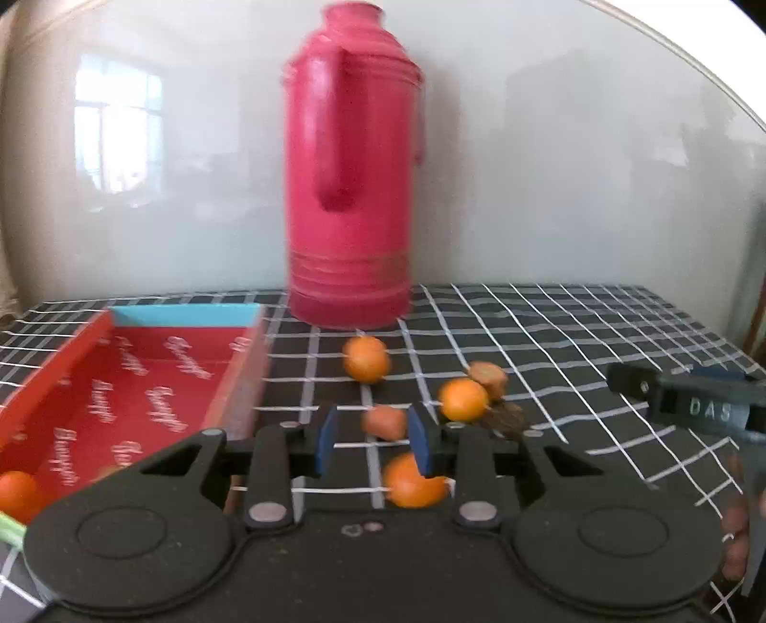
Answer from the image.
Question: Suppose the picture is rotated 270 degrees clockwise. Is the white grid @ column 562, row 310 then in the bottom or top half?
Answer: Top

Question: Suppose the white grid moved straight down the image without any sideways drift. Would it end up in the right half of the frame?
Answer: Yes

